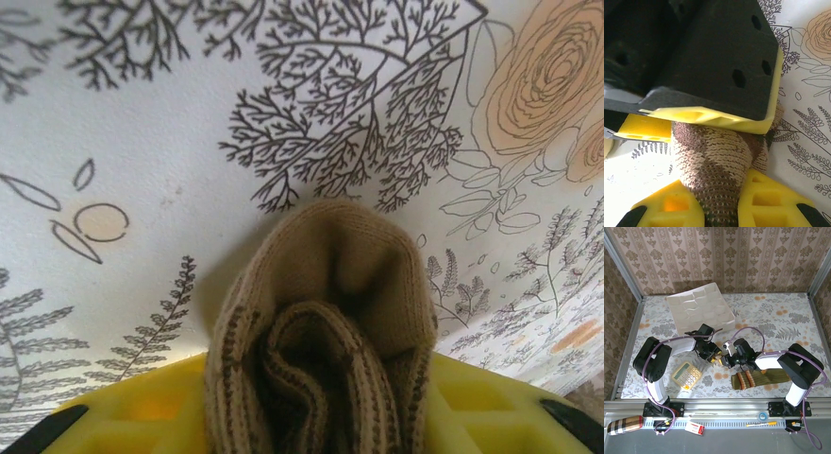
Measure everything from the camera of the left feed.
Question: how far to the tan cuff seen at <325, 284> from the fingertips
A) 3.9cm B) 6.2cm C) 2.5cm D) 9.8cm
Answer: C)

